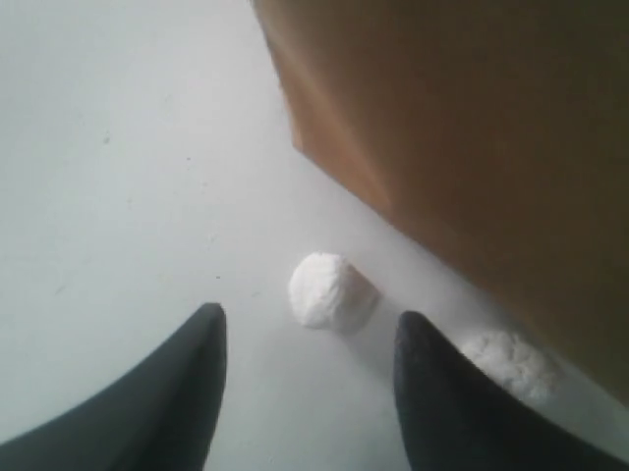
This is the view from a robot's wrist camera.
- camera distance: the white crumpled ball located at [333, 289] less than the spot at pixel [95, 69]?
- Yes.
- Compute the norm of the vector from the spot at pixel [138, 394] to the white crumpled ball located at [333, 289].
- 6.0 centimeters.
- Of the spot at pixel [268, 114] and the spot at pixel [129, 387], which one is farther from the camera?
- The spot at pixel [268, 114].
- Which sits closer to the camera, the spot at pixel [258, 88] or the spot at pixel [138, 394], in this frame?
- The spot at pixel [138, 394].
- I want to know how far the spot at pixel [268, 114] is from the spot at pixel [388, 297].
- 6.6 centimeters.
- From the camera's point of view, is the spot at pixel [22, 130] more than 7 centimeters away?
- Yes.
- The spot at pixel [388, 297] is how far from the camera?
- 14.1 centimeters.
